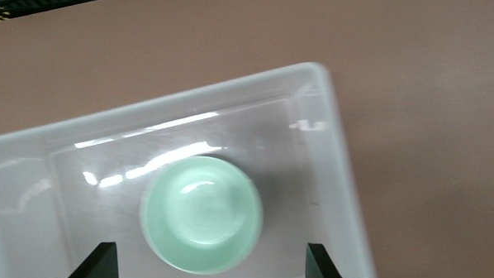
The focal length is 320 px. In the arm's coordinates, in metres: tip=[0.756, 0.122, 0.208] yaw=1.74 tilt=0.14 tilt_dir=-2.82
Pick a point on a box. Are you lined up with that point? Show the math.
Box: at (333, 130)
Going straight down, the gripper lands at: (227, 204)
Gap right in the picture ≈ 0.096 m
Gap up in the picture ≈ 0.076 m
Picture right, in the arm's axes = (cos(yaw), sin(yaw)) = (cos(1.74), sin(1.74)) = (-0.168, 0.986)
Picture up, in the arm's axes = (-sin(yaw), cos(yaw)) = (-0.986, -0.168)
Move = gap right * picture right + gap up * picture up = 0.096 * (-0.168, 0.986) + 0.076 * (-0.986, -0.168) = (-0.091, 0.082) m
Target = tip + move = (0.756, 0.122) + (-0.091, 0.082) = (0.665, 0.204) m
Distance to move = sqrt((-0.091)^2 + 0.082^2) = 0.122 m
Lined up (within 0.02 m)? 0.122 >= 0.02, so no
